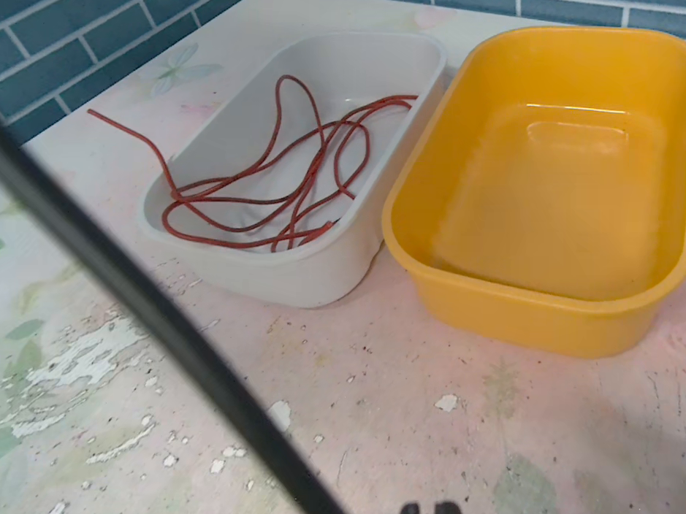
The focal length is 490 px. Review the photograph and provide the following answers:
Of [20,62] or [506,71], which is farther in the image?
[20,62]

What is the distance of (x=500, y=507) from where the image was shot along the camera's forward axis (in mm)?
230

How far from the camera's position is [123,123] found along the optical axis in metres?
0.59

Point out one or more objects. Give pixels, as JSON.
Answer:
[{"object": "black cable", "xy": [91, 232]}]

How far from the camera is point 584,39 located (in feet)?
1.14

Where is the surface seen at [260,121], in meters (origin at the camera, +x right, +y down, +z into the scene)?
(-0.066, -0.109, 0.442)

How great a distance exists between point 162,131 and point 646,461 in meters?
0.52

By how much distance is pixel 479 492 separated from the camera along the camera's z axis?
23.7 cm

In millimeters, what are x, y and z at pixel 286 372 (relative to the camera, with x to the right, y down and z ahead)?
(-32, 67, 316)

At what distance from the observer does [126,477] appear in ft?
1.01

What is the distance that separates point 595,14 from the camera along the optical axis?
49.4 cm

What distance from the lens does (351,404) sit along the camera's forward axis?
0.947 ft

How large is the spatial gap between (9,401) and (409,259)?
291mm

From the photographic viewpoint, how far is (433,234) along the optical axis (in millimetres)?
334

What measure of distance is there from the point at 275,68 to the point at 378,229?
19.8 cm

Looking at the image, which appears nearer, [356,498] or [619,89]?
[356,498]

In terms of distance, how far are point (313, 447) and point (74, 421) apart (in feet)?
0.53

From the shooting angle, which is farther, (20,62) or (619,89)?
(20,62)
